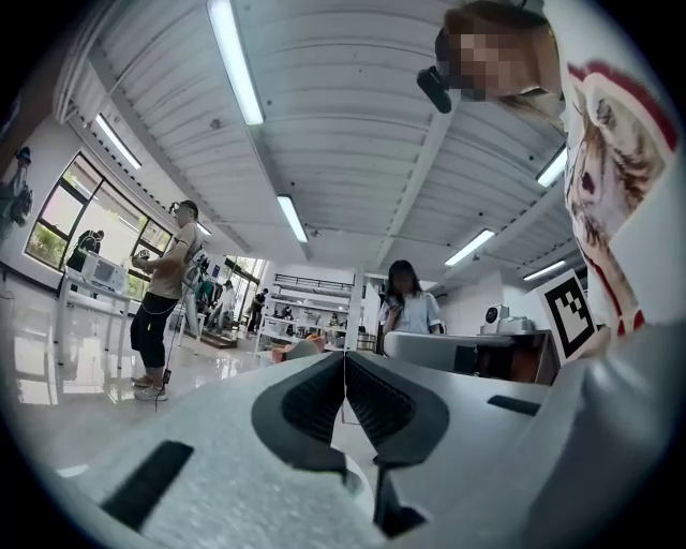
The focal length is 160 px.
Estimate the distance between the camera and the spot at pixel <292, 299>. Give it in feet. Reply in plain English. Around 12.4 ft.
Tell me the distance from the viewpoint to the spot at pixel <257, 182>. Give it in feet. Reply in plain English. The spot at pixel <257, 182> sits about 7.2 ft away.
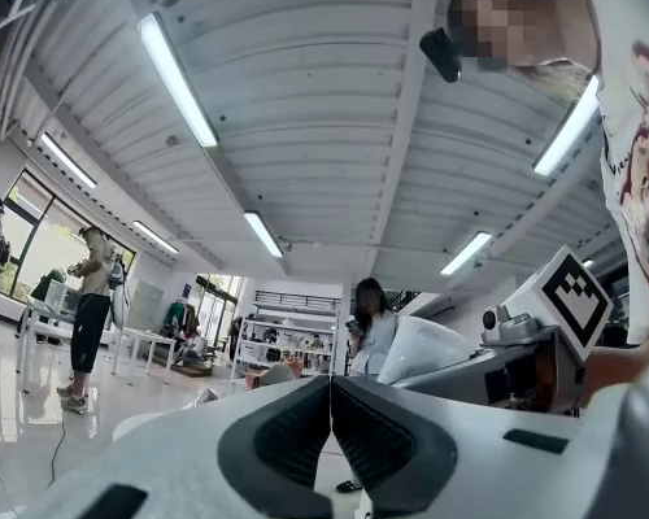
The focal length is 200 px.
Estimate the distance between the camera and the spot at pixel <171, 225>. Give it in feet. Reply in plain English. Around 11.1 ft.
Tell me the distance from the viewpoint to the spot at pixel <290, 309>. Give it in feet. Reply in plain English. The spot at pixel <290, 309> sits about 13.5 ft away.
